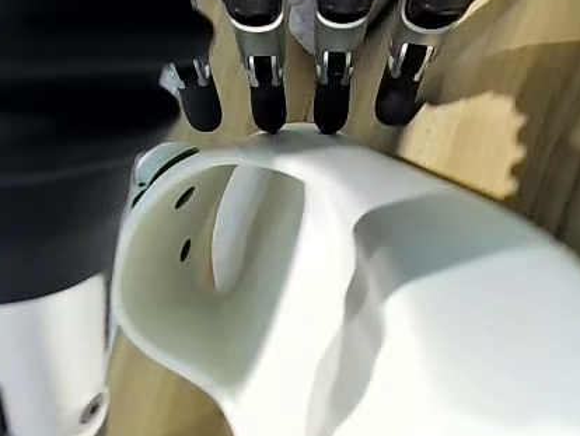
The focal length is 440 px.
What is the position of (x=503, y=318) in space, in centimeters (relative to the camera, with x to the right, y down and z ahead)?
(4.2, 2.0, 8.6)

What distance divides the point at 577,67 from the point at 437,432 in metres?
0.098

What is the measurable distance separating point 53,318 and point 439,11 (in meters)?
0.101

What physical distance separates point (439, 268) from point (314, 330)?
0.190ft

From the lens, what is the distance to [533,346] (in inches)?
3.19

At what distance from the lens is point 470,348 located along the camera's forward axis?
8.7 centimetres

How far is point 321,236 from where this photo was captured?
0.140 m

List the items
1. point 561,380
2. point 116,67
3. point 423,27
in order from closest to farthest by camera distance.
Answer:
point 116,67 → point 561,380 → point 423,27

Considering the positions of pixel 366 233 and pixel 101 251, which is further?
pixel 366 233

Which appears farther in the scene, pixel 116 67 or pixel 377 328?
pixel 377 328

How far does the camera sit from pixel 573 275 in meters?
0.085

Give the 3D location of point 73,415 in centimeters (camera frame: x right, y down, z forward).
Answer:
(-3.8, 3.5, 8.1)

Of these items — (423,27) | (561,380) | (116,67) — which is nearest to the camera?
(116,67)

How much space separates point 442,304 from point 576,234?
47mm

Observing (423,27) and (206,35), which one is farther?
(423,27)

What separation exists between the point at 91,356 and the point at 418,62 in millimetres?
106

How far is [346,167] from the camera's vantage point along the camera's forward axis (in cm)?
11.8

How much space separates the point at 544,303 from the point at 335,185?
0.054 meters

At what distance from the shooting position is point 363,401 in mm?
118

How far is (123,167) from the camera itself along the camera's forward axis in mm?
63

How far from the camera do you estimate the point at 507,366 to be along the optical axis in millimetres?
82

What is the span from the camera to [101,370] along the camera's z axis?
82 millimetres

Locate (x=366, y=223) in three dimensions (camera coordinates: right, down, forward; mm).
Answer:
(18, 1, 105)
